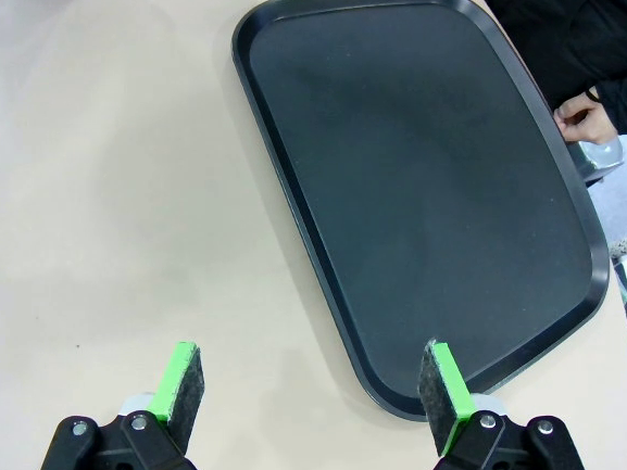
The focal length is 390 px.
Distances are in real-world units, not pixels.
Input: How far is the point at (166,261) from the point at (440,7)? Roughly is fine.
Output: 343 mm
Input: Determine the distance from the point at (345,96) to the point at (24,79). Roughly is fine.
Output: 273 mm
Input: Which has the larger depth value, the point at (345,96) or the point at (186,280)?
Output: the point at (345,96)
